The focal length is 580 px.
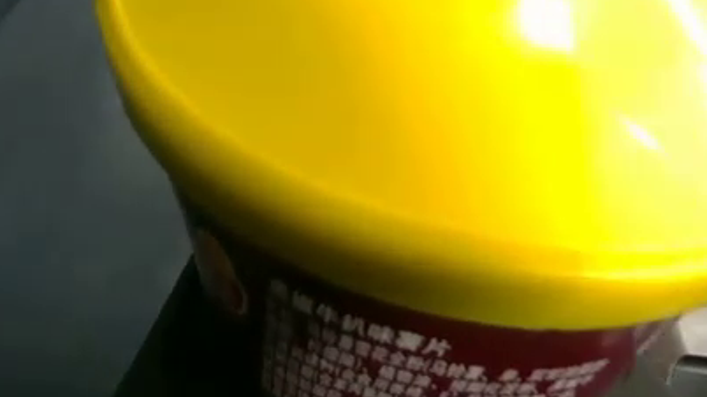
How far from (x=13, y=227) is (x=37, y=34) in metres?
0.153

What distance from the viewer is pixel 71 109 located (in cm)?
31.5

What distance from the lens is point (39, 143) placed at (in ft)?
0.970

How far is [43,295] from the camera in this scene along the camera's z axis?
0.789 ft

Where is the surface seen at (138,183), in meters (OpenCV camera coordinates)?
(-0.109, -0.007, 0.288)

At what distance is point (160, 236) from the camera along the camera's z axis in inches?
10.62

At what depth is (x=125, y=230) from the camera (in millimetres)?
268

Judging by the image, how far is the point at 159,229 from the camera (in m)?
0.272

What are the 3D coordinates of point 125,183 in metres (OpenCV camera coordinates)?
(-0.115, -0.007, 0.287)

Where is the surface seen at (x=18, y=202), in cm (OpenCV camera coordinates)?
(-16.1, 0.2, 26.9)

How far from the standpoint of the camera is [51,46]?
348 millimetres

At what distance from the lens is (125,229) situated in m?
0.269

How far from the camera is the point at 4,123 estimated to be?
30.1 centimetres
